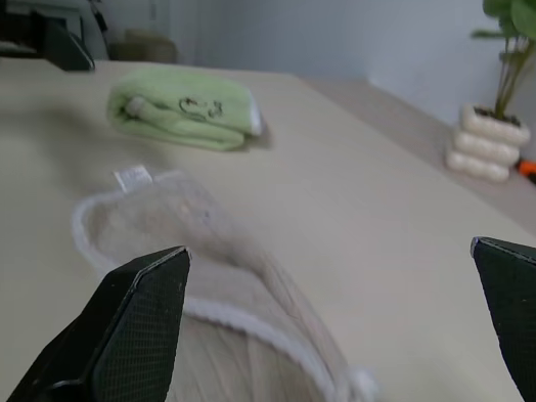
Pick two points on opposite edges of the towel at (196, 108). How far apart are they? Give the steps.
Real size ≈ 16.6 cm
Edges: (112, 91), (261, 122)
Size in pixels = √((261 − 112)² + (122 − 91)²) = 152 px
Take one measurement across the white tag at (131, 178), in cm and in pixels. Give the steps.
Real size ≈ 2.4 cm
Edges: (119, 182), (148, 173)
Size in pixels = √((148 − 119)² + (182 − 173)²) = 30 px
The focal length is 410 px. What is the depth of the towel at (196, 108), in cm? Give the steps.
Depth = focal length × real size ÷ size in pixels = 410 × 16.6 ÷ 152 = 44.8 cm
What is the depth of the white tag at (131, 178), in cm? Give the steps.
Depth = focal length × real size ÷ size in pixels = 410 × 2.4 ÷ 30 = 32.8 cm
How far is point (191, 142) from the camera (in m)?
0.451
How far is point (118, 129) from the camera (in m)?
0.447
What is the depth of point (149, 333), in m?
0.075
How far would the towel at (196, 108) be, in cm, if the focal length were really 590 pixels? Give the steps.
Depth = focal length × real size ÷ size in pixels = 590 × 16.6 ÷ 152 = 64.4 cm
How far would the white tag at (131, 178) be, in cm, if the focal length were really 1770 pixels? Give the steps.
Depth = focal length × real size ÷ size in pixels = 1770 × 2.4 ÷ 30 = 141.6 cm
